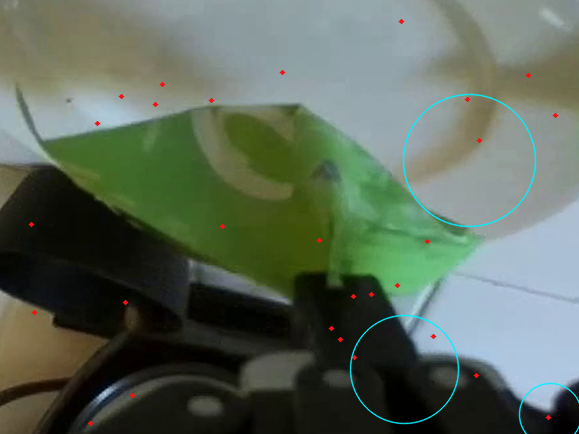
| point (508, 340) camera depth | 47.0 centimetres |
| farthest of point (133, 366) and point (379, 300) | point (133, 366) |
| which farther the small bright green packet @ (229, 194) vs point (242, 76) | point (242, 76) |
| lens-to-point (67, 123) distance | 33.9 centimetres |
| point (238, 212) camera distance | 17.7 centimetres |
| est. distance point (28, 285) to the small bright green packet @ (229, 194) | 29.3 centimetres |
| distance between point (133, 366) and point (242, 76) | 21.6 centimetres |
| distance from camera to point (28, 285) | 44.7 centimetres |
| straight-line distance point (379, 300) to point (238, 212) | 3.4 centimetres |
